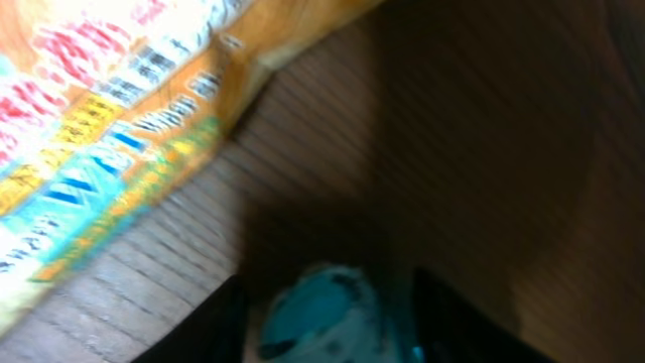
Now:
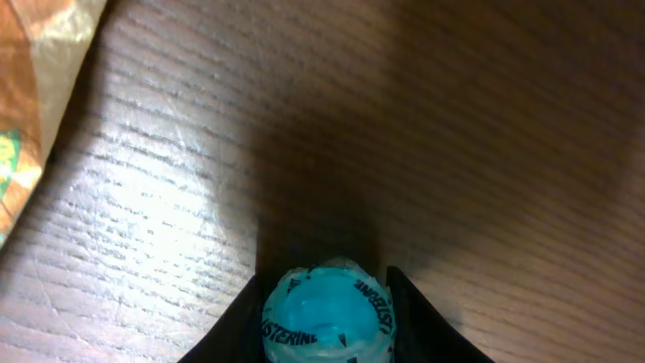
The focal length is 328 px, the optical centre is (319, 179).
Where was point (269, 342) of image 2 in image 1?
on the gripper
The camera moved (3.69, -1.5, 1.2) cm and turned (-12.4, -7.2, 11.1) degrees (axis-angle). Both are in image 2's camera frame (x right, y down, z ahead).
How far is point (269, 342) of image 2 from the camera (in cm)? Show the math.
In image 1: it moves with the camera, so can't triangulate
Depth by eye ≈ 7.3 cm
